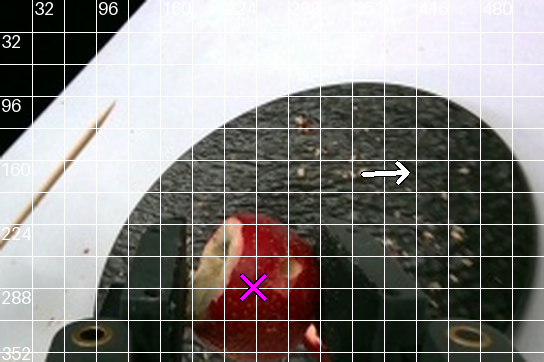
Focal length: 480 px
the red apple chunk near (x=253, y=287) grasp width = 0.025 meters
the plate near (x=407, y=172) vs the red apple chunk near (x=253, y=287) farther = the plate
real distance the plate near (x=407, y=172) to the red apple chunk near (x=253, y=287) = 0.159 meters
